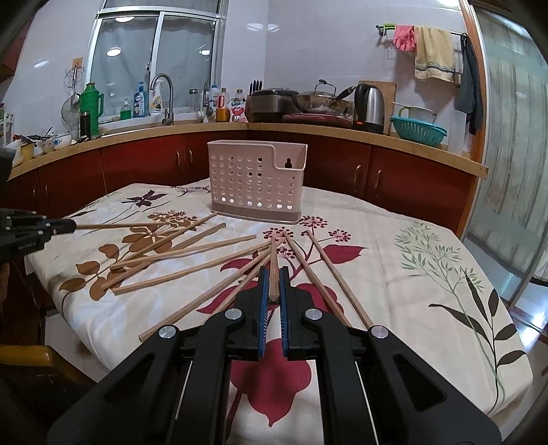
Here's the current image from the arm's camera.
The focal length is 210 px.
For this image, is the spot at (x=369, y=77) less than 50cm away from the camera? Yes or no?
Answer:
No.
closer one? the spot at (x=244, y=157) / the spot at (x=163, y=179)
Answer:
The spot at (x=244, y=157).
Based on this photo, what's the distance between the spot at (x=335, y=145) and the spot at (x=369, y=77)? Report lengths in cm.
Answer:
Approximately 74.6cm.
How far is the spot at (x=362, y=265) from where the picture was taken? Report lengths in cm.
Answer:
Approximately 29.1cm.
how far the spot at (x=163, y=179) from the spot at (x=308, y=61)
Report lengths in cm.
Answer:
Approximately 133.5cm.
